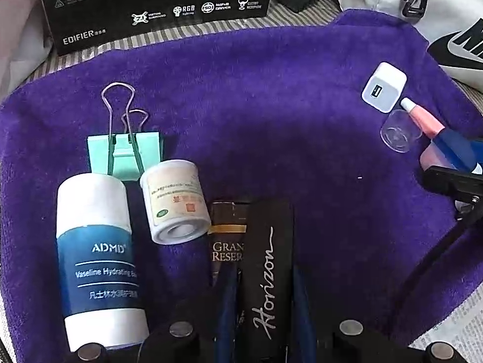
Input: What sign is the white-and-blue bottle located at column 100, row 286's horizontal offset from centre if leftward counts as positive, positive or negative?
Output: Positive.
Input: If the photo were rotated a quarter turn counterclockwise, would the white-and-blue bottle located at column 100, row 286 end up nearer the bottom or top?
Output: Bottom.
